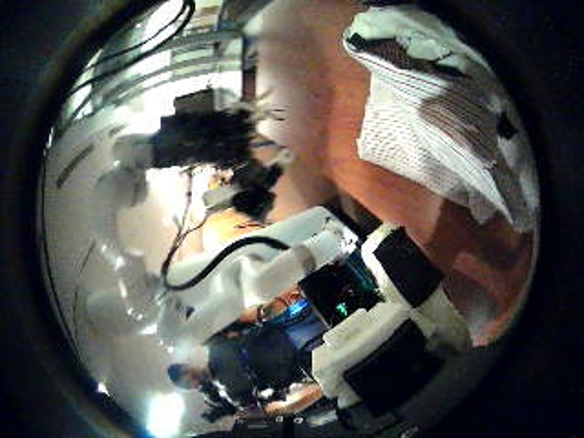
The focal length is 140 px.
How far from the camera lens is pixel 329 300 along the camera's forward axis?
42.3 cm

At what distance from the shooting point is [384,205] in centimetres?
21.0

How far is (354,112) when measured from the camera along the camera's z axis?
0.187 metres

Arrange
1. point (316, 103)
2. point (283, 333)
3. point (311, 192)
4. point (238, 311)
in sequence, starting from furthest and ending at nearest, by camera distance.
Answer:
point (311, 192) > point (283, 333) > point (238, 311) > point (316, 103)

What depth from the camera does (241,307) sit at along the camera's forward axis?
30.1 centimetres

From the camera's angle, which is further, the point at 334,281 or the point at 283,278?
the point at 334,281

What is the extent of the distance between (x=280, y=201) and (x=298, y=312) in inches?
79.49

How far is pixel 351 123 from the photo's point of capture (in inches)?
8.02

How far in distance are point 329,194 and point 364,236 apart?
1.045 m

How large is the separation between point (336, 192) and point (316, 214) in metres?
0.285

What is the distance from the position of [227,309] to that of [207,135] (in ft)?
1.195

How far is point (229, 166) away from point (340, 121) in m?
0.219

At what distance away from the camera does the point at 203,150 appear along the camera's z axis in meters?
0.153

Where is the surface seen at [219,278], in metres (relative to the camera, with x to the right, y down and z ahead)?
(-0.188, 0.175, 0.341)

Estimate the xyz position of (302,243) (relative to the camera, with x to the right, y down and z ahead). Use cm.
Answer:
(4.3, 8.1, 38.9)

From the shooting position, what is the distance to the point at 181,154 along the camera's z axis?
14.3cm

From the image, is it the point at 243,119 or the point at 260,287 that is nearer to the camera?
the point at 243,119

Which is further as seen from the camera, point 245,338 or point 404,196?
point 245,338

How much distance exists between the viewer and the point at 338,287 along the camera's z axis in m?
0.493

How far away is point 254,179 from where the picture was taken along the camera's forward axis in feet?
0.701

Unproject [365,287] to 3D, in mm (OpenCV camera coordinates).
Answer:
(253, 232, 374)

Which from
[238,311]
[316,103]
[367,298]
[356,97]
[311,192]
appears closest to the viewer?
[356,97]

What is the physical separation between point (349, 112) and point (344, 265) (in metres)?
0.441
